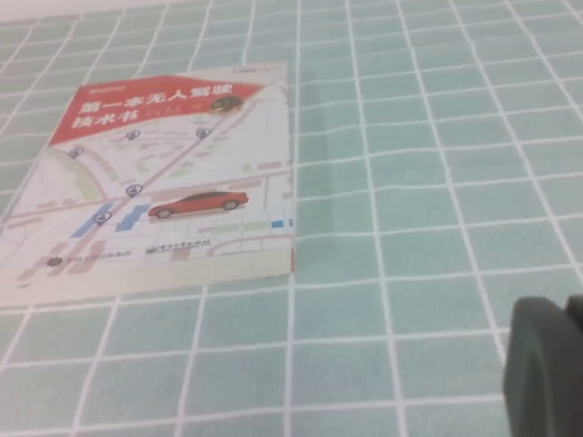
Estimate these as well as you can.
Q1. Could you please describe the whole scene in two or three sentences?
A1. A book with a red and white cover, showing Chinese text, a street map and a red car, lies flat on the left side of the view. It rests on a pale green surface with a grid of whitish lines. Part of a dark object, probably the gripper, shows at the lower right edge.

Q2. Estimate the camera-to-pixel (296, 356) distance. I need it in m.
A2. 0.317m

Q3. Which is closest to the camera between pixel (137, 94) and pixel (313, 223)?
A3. pixel (313, 223)

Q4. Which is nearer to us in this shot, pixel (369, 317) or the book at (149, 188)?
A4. pixel (369, 317)

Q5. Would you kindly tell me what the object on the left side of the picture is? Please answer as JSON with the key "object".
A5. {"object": "book"}

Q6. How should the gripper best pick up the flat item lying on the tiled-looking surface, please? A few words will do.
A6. Lift an edge, then pinch it.

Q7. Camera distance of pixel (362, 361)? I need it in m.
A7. 0.310m

